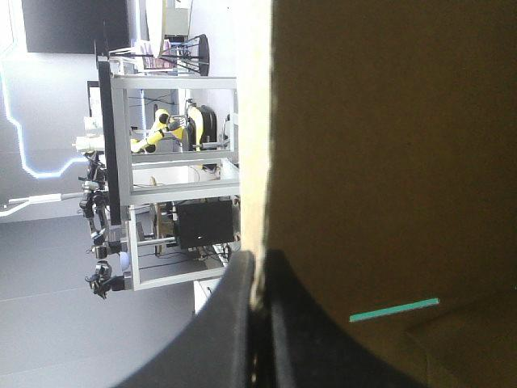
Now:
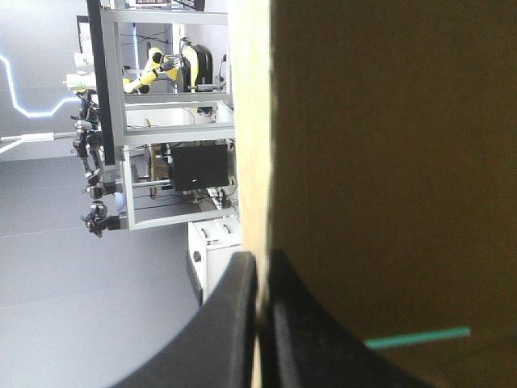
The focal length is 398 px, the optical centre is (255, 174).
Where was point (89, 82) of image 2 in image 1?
[97, 143]
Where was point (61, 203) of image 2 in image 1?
[66, 263]
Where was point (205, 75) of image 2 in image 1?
[210, 134]
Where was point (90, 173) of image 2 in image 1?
[96, 233]
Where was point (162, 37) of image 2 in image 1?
[169, 99]
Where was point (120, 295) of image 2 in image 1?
[124, 360]
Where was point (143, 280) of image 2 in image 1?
[147, 344]
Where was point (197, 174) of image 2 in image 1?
[202, 230]
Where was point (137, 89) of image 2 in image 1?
[144, 148]
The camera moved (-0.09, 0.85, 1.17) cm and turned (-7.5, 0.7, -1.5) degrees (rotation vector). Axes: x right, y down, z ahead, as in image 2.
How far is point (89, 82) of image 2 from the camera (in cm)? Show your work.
Match in image 1: (97, 143)
Lens distortion: small
With the camera's turn undone = (97, 143) rotated by (7.5, -0.7, 1.5) degrees = (90, 85)
Shift in y = 85 − 82 = 3 px, too small to triangulate
Depth by eye ≈ 135.3 cm
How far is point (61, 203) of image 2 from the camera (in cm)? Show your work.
Match in image 1: (66, 263)
Lens distortion: small
With the camera's turn undone = (66, 263) rotated by (7.5, -0.7, 1.5) degrees = (62, 205)
Shift in y = 205 − 203 = 2 px, too small to triangulate
Depth by eye ≈ 176.0 cm
